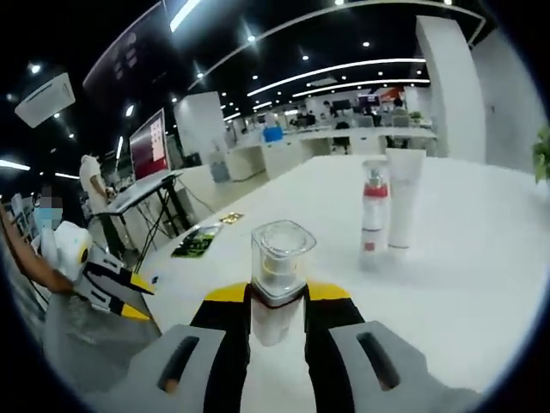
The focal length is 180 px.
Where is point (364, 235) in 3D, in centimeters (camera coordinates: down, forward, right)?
(4.6, 23.8, 12.7)

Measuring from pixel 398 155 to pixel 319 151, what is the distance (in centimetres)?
307.9

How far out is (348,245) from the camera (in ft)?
1.072

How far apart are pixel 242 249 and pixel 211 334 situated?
1.139 feet

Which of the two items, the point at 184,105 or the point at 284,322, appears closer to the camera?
the point at 284,322

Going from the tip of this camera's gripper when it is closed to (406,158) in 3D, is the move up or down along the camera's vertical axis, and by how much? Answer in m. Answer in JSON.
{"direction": "up", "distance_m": 0.113}

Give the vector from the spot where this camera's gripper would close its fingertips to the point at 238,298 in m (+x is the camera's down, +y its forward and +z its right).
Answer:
(-0.005, -0.043, -0.031)

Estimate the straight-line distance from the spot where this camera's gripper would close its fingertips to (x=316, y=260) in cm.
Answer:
20.1

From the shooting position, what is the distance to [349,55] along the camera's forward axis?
3.237 m

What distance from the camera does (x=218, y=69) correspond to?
11.041ft

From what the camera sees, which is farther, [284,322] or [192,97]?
[192,97]

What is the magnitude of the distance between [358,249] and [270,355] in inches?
9.38

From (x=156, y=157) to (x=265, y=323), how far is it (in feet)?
2.203

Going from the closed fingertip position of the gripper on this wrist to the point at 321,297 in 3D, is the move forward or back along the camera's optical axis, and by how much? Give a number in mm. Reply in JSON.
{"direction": "back", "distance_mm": 45}

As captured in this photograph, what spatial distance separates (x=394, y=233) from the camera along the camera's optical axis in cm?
23.7

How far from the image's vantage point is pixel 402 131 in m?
2.043

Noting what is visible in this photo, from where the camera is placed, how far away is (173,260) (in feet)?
1.303

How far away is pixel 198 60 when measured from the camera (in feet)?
8.804

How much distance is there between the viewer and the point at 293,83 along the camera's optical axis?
16.352ft

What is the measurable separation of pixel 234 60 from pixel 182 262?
4506 mm

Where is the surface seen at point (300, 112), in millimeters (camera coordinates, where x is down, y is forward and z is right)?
(-3011, 5474, 779)

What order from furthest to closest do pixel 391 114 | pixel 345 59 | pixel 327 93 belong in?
pixel 327 93 > pixel 345 59 > pixel 391 114

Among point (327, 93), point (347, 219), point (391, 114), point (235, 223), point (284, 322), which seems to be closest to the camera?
point (284, 322)

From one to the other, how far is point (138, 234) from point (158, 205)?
1.202 ft

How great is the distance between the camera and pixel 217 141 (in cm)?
438.0

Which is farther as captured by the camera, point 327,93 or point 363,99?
point 327,93

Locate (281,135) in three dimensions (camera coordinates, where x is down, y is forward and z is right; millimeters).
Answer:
(-1234, 3165, 84)
